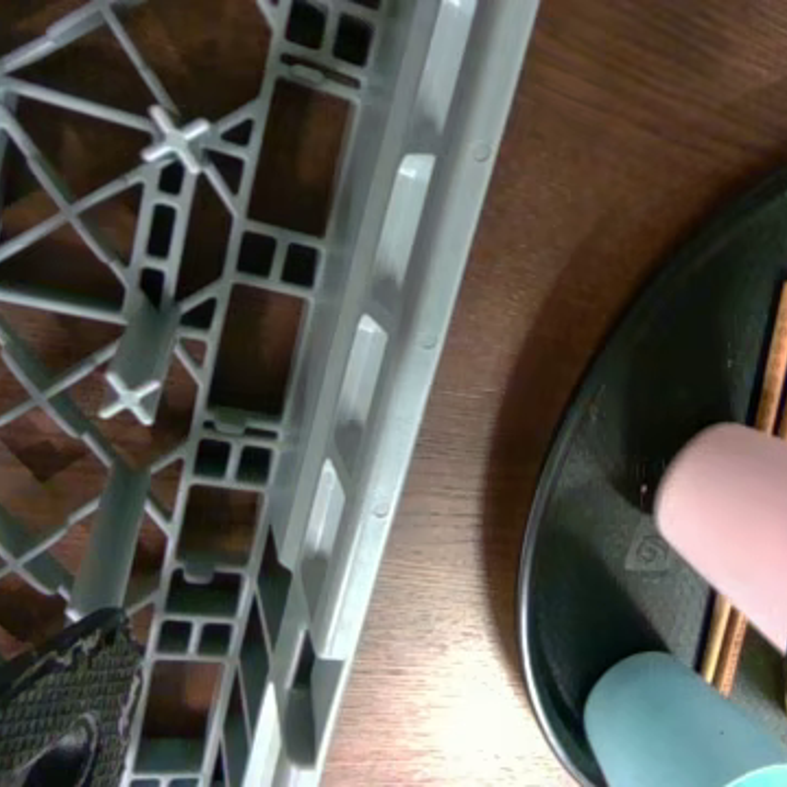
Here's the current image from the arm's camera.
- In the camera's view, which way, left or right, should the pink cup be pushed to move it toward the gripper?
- Left
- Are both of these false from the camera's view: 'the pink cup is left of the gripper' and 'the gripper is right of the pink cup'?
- Yes
